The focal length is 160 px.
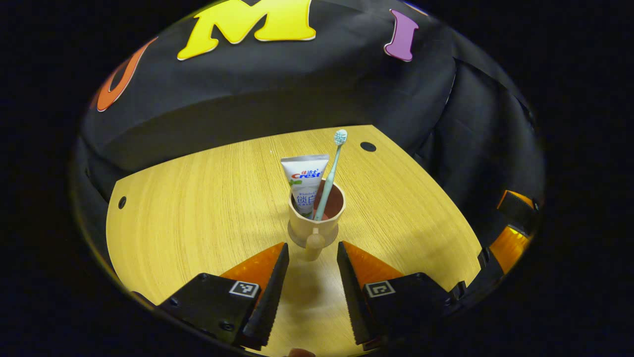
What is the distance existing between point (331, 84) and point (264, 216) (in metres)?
0.380

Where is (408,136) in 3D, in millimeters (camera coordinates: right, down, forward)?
(425, -232, 612)

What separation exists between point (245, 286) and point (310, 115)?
42.0 centimetres

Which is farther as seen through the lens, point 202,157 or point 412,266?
point 202,157

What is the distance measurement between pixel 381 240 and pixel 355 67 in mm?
465

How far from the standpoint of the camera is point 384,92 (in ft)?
1.244

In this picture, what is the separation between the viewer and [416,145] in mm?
703

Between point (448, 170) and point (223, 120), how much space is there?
0.930m

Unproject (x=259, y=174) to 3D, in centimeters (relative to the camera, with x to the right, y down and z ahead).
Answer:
(-14.2, -2.0, 38.5)

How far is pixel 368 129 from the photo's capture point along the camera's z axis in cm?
53.4

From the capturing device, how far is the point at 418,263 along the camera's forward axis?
0.794 ft

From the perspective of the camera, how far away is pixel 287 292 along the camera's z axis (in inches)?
7.98

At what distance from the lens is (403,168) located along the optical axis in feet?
1.470

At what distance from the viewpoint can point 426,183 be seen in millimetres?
416

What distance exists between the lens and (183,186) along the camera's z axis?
0.324 m

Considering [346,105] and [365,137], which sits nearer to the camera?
[346,105]

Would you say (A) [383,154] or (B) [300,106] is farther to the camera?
(A) [383,154]
